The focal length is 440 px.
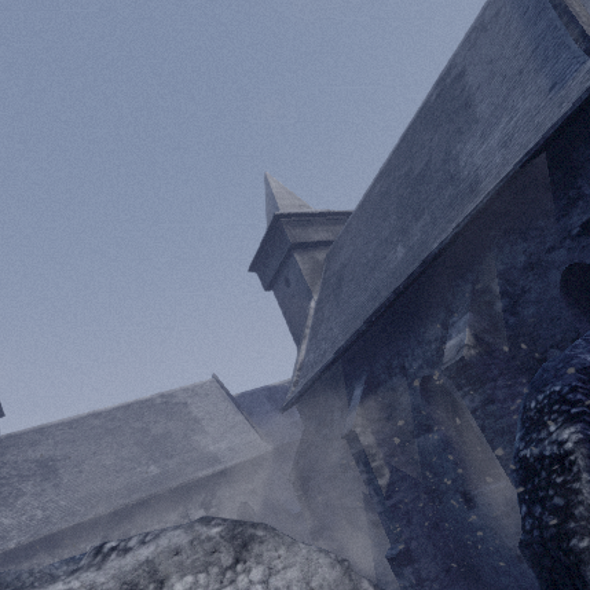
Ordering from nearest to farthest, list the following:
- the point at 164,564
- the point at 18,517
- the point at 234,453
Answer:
the point at 164,564
the point at 18,517
the point at 234,453

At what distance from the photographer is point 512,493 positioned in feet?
29.6

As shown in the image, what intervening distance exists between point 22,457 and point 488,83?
25.1 m

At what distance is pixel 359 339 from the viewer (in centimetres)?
1250

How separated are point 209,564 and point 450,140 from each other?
10620 millimetres

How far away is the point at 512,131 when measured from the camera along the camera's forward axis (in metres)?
8.26

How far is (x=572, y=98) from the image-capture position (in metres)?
6.67

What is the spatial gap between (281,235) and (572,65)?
14.2 m

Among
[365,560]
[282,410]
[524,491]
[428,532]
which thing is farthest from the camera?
[282,410]

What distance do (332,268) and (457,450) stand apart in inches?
375

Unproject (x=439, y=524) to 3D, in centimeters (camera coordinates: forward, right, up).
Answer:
(1076, 348, -553)

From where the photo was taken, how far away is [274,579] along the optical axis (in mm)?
3733

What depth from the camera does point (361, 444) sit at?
1125 centimetres

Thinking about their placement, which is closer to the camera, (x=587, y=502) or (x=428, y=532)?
(x=587, y=502)

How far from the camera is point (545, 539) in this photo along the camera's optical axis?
388 centimetres

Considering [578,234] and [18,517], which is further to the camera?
[18,517]

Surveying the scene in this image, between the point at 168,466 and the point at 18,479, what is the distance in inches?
267

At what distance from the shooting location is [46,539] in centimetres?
1815

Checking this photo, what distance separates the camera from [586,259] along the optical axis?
7.14 metres

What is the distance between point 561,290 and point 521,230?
126cm

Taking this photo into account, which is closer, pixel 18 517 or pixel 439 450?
pixel 439 450

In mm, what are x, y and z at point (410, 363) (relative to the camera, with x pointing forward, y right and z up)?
(10963, 2859, -1693)

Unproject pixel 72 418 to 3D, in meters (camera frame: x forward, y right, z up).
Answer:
(24.76, -12.54, -6.94)
